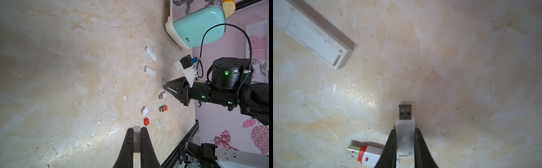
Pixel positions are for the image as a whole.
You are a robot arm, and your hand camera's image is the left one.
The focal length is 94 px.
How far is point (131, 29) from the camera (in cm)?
27.2
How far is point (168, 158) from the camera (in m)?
0.40
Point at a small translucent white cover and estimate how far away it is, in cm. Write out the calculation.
Position in the image: (137, 138)
Endpoints: (136, 126), (136, 152)
Apparent span = 152 - 126 = 26 px
Real span: about 2.2 cm
Depth = focal length * real span / apparent span = 94 * 2.2 / 26 = 8.0 cm
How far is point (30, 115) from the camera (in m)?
0.13
